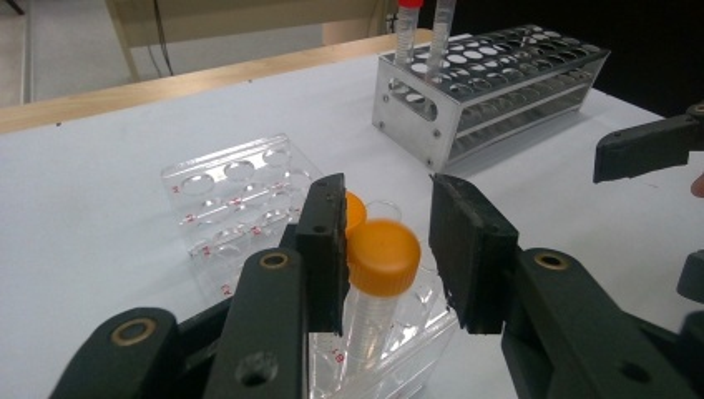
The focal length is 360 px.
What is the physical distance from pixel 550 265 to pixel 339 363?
79 millimetres

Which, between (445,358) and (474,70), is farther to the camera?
(474,70)

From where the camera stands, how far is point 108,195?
0.28 metres

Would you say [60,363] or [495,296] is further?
[60,363]

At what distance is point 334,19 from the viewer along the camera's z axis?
65.97 inches

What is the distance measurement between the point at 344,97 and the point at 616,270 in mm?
312

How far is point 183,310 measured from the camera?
0.713ft

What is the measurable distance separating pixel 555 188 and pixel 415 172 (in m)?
0.13

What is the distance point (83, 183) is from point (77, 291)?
0.362 feet

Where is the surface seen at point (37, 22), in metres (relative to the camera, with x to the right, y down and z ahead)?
(-2.093, -1.178, 2.389)

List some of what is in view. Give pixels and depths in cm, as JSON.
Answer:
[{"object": "orange-capped tube", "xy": [379, 275], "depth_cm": 8.7}]

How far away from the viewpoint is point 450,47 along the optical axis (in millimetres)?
368

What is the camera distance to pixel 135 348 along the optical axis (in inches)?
2.11

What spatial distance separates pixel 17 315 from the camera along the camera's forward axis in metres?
0.21

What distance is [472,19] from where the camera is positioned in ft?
4.24

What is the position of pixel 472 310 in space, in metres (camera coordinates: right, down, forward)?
(0.027, 0.025, 0.080)

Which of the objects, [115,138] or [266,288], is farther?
[115,138]

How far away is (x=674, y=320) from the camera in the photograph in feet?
0.77
